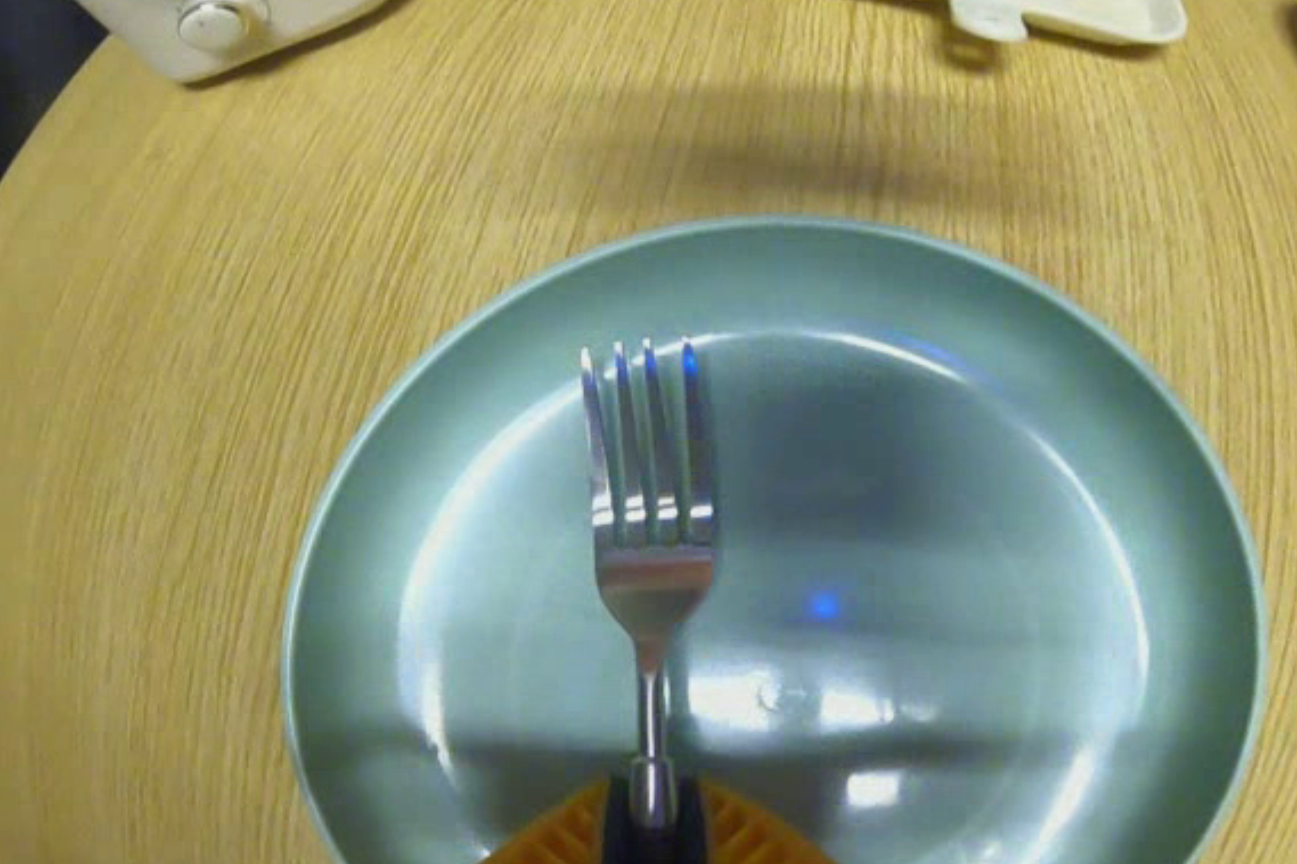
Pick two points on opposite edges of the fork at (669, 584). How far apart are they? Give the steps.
Physical span: about 2.3 cm
Edges: (600, 590), (709, 582)
Span in pixels = sqrt((709 - 600)^2 + (590 - 582)^2) = 109 px
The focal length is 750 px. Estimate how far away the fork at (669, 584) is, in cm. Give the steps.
Distance from the camera = focal length * physical span / span in pixels = 750 * 2.3 / 109 = 15.8 cm
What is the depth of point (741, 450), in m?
0.168
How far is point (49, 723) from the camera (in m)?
0.189
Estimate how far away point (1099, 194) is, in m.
0.179
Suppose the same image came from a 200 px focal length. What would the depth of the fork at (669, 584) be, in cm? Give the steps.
Distance from the camera = focal length * physical span / span in pixels = 200 * 2.3 / 109 = 4.2 cm
